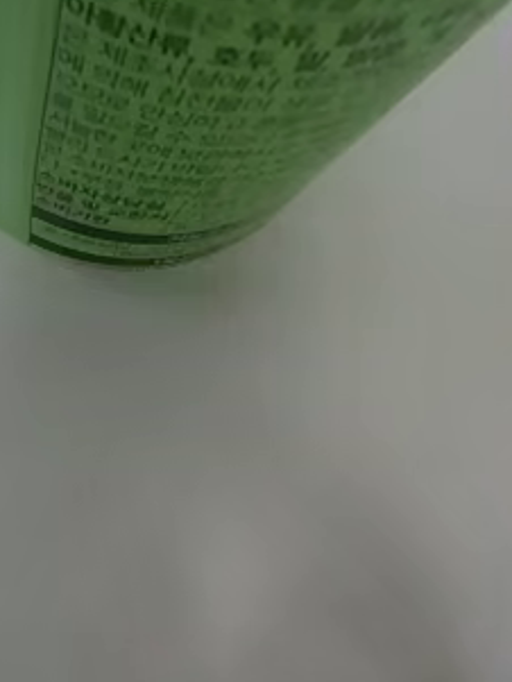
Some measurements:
1. The point at (406, 510) is it farther from camera than the point at (134, 73)?
Yes
2. Give me the depth of the point at (325, 581).
0.139 m
3. Is the point at (379, 171) less than 0.3 m away from where the picture was taken?
Yes
4. Tell me how far into the scene the point at (171, 397) sits, measured from the camera.
0.136 m
5. Is the point at (30, 665) in excess of 0.1 m from the lens?
Yes
6. Distance, the point at (325, 581) to the point at (379, 171)?
0.067 m
7. Along the viewing direction, how far away is the point at (75, 501)?
0.130 m
